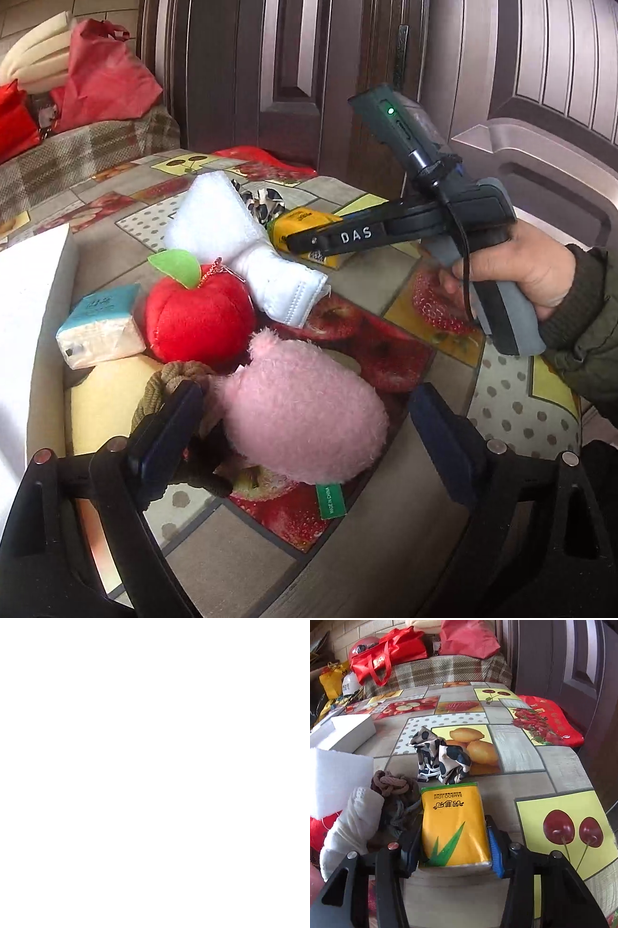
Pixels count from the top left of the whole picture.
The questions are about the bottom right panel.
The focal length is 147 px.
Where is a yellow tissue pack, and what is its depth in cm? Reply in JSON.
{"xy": [454, 823], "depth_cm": 9.6}
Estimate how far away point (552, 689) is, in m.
0.463
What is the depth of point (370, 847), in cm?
11.1
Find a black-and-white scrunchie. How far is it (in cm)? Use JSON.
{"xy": [442, 757], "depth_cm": 12.5}
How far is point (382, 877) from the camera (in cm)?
5.0
